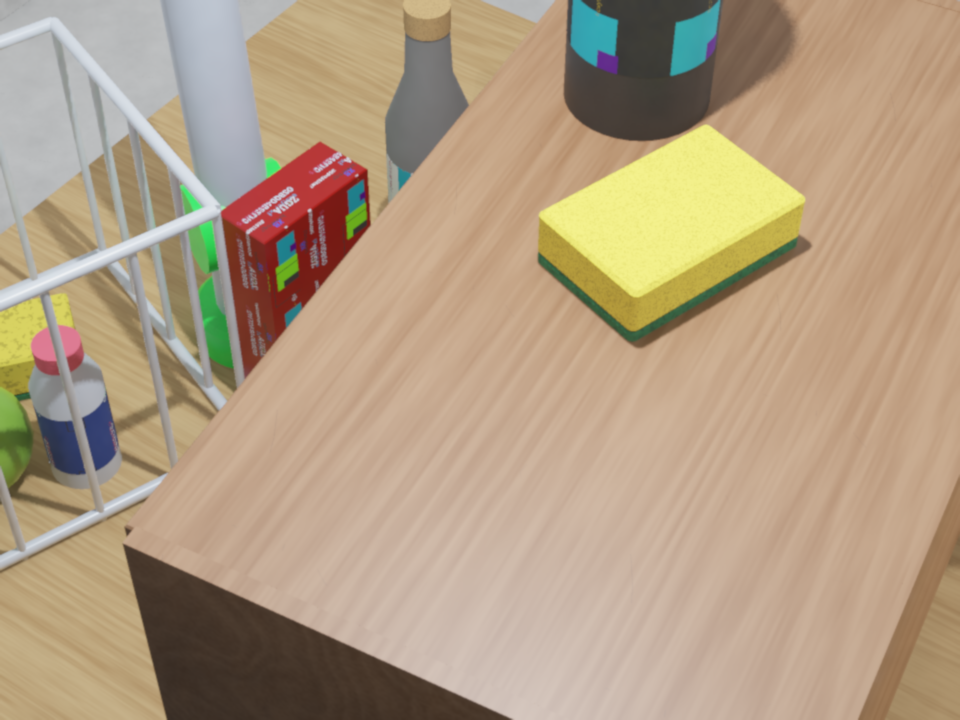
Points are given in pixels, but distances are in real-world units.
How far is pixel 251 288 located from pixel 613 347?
0.354 metres

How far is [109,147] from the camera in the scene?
3.648ft

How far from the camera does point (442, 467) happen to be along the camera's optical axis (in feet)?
2.353

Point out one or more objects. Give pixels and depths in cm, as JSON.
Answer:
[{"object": "bottle", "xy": [60, 415], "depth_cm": 105.0}]

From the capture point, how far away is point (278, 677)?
0.705 metres

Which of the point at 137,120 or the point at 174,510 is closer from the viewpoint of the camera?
the point at 174,510

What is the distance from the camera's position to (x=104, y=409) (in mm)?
1071

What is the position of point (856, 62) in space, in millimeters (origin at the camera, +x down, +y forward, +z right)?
(-157, 905, 199)

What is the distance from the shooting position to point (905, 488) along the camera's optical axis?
0.710 meters

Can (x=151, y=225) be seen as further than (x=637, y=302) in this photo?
Yes

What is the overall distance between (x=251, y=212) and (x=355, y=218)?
0.244ft

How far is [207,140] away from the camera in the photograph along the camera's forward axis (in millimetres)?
1053

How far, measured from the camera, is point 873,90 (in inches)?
34.99

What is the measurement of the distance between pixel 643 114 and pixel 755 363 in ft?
0.518

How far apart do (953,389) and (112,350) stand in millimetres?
638

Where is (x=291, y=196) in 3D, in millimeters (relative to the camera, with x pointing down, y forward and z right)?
(-99, 1038, -114)

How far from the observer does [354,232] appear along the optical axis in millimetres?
1080

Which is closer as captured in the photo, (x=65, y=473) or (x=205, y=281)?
(x=65, y=473)
